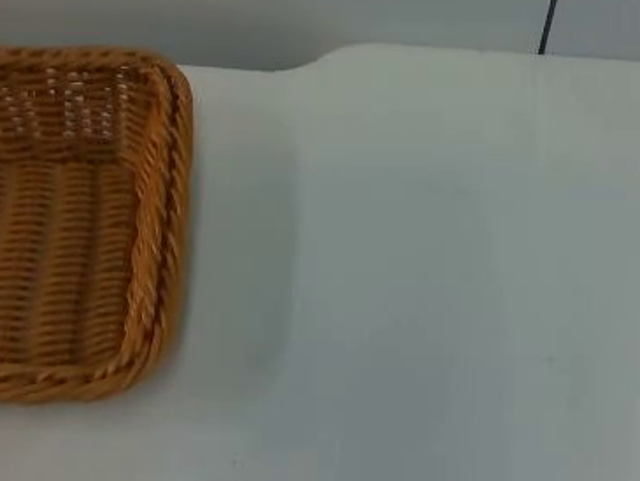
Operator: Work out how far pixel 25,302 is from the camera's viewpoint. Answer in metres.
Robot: Pixel 25,302 sits about 0.520 metres away.
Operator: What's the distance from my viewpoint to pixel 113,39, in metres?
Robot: I'd estimate 0.670 metres.
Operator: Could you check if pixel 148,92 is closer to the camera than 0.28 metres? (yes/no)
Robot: no
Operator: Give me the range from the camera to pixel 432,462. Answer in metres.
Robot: Pixel 432,462 sits about 0.481 metres away.
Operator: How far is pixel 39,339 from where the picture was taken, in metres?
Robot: About 0.504 metres from the camera.
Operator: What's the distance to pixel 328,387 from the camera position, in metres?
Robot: It's about 0.504 metres away.
